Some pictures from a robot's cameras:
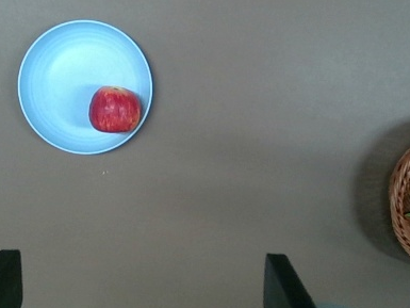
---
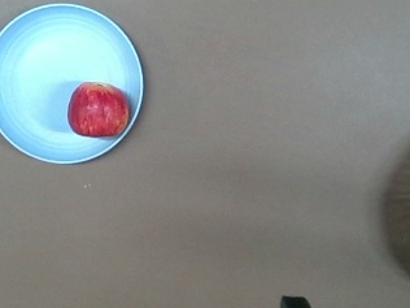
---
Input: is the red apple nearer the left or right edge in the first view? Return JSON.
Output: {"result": "left"}
